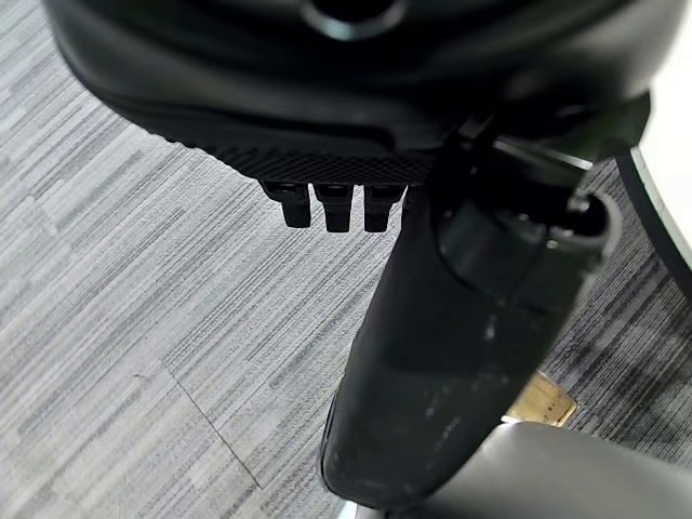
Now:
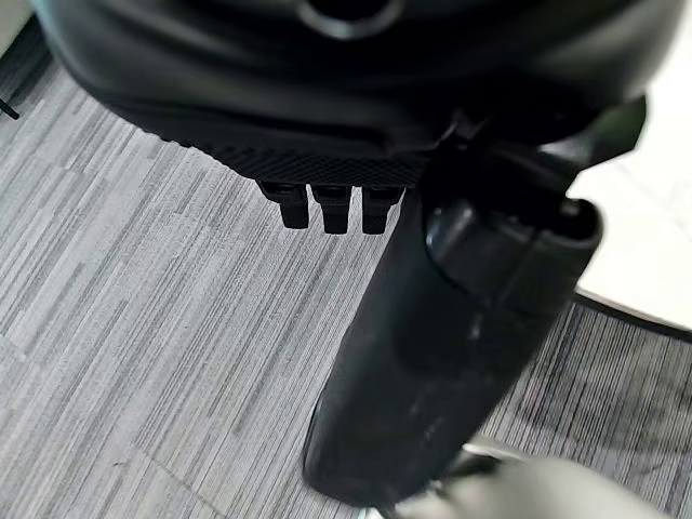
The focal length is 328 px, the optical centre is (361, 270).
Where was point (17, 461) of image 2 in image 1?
[25, 338]
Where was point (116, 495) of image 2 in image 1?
[130, 406]
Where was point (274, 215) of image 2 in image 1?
hidden
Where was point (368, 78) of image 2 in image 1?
on the gripper
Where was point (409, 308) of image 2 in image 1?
on the gripper
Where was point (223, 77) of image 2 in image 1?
on the gripper
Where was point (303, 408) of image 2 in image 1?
hidden
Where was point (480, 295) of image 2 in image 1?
on the gripper
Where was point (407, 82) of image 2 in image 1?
on the gripper
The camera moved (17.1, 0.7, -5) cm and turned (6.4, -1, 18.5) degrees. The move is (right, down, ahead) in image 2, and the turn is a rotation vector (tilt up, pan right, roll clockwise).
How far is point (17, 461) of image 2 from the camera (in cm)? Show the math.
Match in image 1: (25, 338)
Lens distortion: too large to triangulate
Depth by eye ≈ 72.9 cm
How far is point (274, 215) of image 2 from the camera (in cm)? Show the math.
Match in image 1: hidden, so can't triangulate
Depth by eye ≈ 75.2 cm
